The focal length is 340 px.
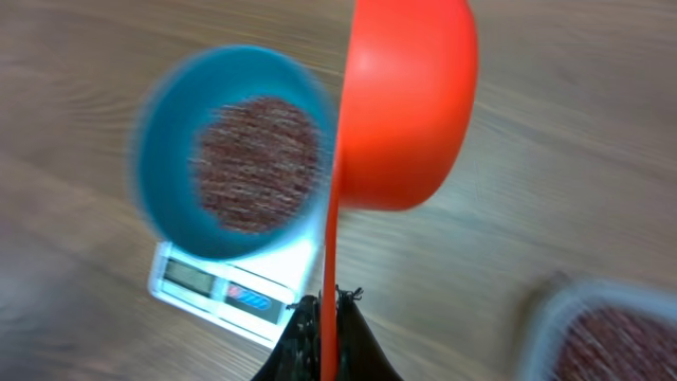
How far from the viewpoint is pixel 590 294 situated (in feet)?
0.73

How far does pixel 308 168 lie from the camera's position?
0.973ft

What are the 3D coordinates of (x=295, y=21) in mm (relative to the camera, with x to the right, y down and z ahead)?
(-44, -186, 380)

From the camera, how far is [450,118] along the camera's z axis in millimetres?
93

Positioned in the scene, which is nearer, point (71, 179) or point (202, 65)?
point (202, 65)

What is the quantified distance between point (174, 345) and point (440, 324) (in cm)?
27.0

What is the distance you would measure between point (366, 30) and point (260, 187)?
0.23 meters

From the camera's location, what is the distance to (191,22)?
40.9cm

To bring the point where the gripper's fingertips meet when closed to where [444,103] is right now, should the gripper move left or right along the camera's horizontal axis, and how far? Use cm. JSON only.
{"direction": "right", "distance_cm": 2.9}

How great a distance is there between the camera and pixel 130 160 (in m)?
0.40

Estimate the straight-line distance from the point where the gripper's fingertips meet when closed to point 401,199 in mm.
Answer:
39

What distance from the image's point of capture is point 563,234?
29.4 centimetres

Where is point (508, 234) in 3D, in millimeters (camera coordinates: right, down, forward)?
(153, 41, 303)

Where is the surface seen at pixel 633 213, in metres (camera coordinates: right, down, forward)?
(0.250, 0.021, 0.286)

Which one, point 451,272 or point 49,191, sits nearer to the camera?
point 451,272

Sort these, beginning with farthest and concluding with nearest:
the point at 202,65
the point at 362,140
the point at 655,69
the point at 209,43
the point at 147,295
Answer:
the point at 209,43
the point at 147,295
the point at 655,69
the point at 202,65
the point at 362,140

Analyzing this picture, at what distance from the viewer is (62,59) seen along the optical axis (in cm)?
44.3

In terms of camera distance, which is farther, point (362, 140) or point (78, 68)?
point (78, 68)

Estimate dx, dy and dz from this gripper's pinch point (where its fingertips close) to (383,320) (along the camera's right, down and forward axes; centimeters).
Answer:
(4.4, 8.6, 22.1)

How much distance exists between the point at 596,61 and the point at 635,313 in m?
0.22

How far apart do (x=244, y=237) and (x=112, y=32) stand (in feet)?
1.13

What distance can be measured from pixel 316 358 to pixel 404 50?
0.250 ft

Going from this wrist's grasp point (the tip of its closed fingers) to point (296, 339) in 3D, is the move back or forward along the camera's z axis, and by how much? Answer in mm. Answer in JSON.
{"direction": "back", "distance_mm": 27}

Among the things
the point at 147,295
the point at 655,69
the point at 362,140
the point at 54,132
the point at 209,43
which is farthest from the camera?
the point at 54,132

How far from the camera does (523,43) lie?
12.76 inches

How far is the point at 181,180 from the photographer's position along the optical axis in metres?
0.31

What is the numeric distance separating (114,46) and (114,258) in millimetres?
264
